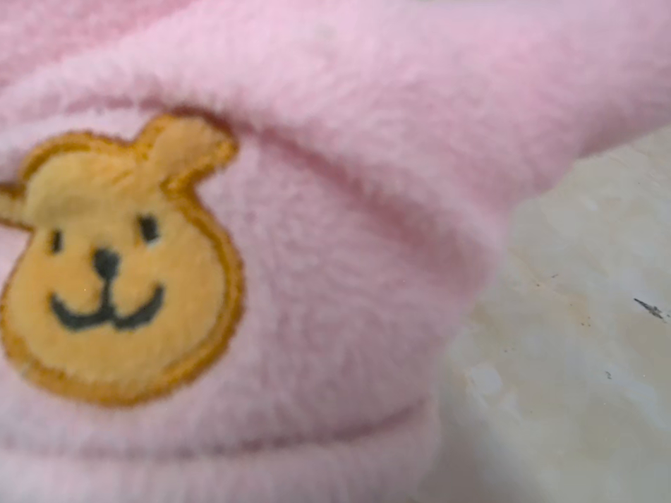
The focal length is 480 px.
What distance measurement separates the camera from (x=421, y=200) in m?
0.058

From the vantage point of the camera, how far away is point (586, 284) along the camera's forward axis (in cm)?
32.1

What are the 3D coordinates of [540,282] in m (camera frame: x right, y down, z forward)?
(0.108, 0.013, 0.313)

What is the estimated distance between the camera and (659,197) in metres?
0.392

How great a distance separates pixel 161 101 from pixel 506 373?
251mm

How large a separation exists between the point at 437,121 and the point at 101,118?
0.126 ft

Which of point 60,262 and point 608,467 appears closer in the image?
point 60,262

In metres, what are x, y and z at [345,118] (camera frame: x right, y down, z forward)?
(0.001, -0.013, 0.052)

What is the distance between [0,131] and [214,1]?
3.0cm

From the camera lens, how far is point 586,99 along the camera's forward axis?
62 millimetres

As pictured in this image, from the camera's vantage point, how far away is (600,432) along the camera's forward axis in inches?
10.51

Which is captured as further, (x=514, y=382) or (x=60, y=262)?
(x=514, y=382)

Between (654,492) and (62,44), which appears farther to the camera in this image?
(654,492)

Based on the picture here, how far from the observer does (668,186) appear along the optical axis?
40.3 cm

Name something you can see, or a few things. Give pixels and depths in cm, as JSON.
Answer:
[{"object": "pink shirt", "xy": [208, 138], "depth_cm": 5.0}]

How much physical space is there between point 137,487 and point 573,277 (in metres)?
0.312

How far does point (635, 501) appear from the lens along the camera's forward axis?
9.95 inches

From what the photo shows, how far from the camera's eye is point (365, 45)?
53 mm
